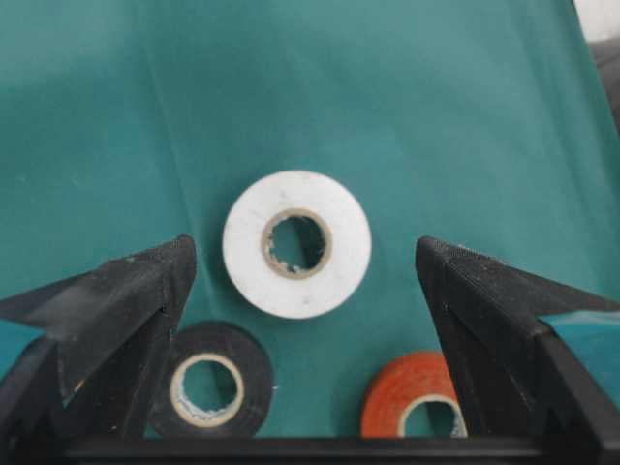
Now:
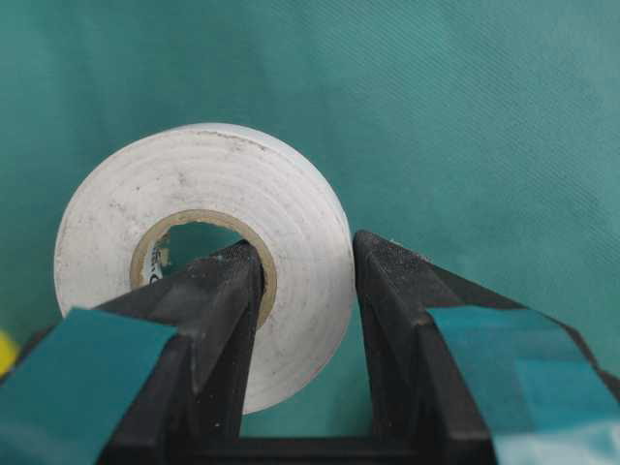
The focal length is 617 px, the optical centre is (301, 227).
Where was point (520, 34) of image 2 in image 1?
[444, 147]
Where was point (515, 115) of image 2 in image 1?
[444, 199]
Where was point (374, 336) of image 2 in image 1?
on the gripper
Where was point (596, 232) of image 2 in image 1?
hidden
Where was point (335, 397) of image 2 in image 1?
[335, 389]
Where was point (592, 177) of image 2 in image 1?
[498, 237]
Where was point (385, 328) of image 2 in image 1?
on the gripper
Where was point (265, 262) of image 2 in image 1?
moved
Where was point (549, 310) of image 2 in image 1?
hidden
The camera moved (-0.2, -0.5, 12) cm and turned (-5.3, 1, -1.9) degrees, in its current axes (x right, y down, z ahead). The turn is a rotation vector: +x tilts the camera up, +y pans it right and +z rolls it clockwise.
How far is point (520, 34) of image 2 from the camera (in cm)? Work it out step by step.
Same point in image 1: (444, 147)
Lens distortion: small
Corrected for the turn = (444, 147) rotated by (5.3, -1, 1.9) degrees = (438, 93)
Parallax in x = 438 - 520 = -82 px
Pixels from centre = 438 - 301 = 137 px
Depth = (focal length * move right - pixels from centre * move ahead) / parallax = (617 * (-0.2) - 137 * 12) / (-82) = (-123.4 - 1644) / (-82) = -1767.4 / (-82) = 21.6 cm
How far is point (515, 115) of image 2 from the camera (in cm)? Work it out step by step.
Same point in image 1: (444, 199)
Lens distortion: small
Corrected for the turn = (444, 199) rotated by (5.3, -1, 1.9) degrees = (436, 146)
Parallax in x = 436 - 515 = -79 px
Pixels from centre = 436 - 301 = 135 px
Depth = (focal length * move right - pixels from centre * move ahead) / parallax = (617 * (-0.2) - 135 * 12) / (-79) = (-123.4 - 1620) / (-79) = -1743.4 / (-79) = 22.1 cm
